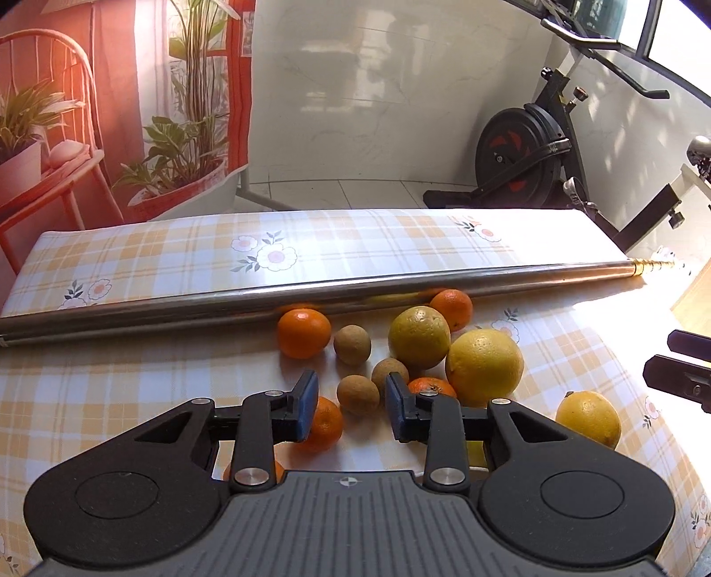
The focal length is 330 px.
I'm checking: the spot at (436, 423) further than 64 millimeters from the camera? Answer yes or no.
yes

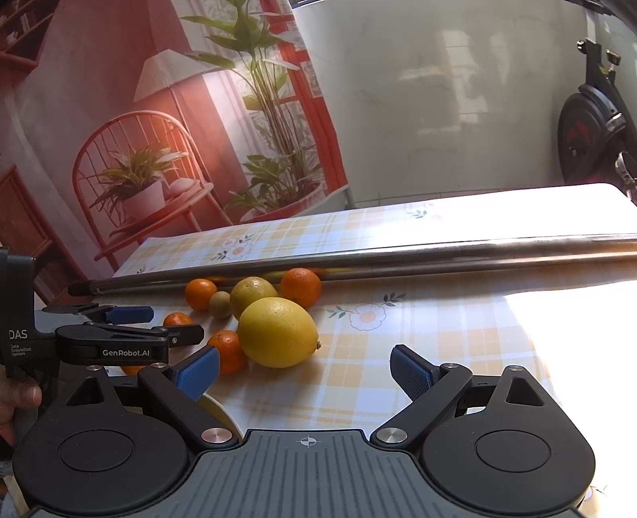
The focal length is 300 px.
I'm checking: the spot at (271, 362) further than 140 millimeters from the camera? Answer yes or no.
yes

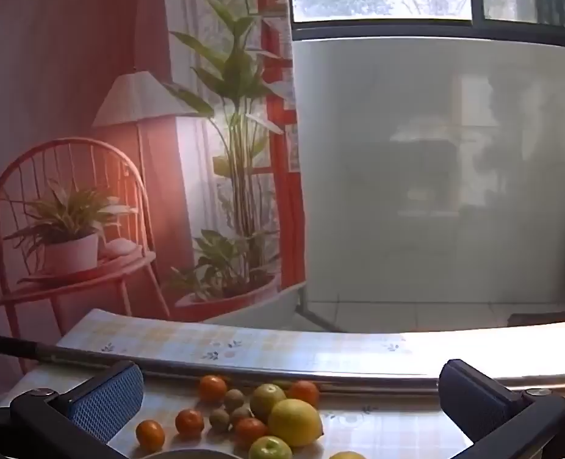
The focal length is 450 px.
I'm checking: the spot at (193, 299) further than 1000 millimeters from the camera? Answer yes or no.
yes

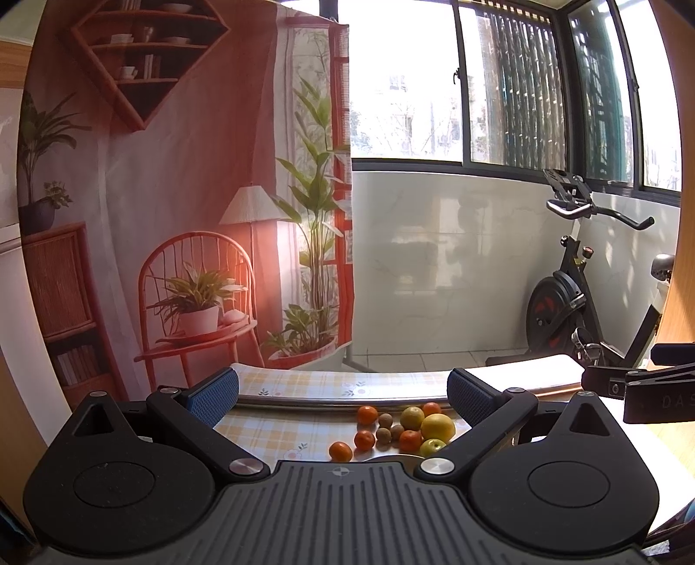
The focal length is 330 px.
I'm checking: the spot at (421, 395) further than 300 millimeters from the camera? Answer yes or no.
yes

